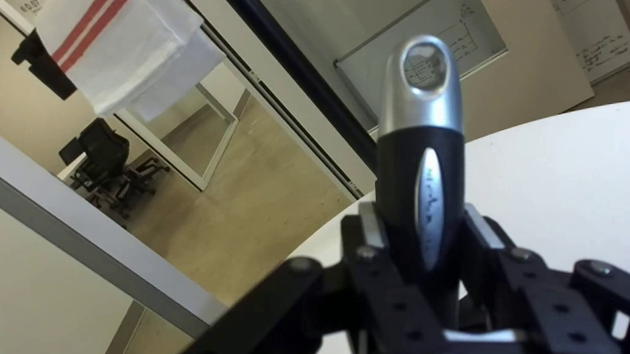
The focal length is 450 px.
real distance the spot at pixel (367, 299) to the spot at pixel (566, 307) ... 4 centimeters
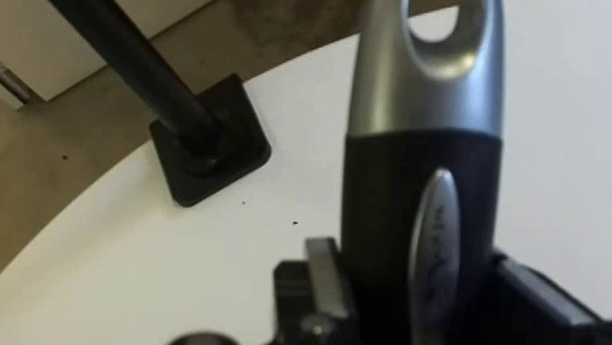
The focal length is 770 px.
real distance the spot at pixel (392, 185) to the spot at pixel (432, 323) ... 3 centimeters
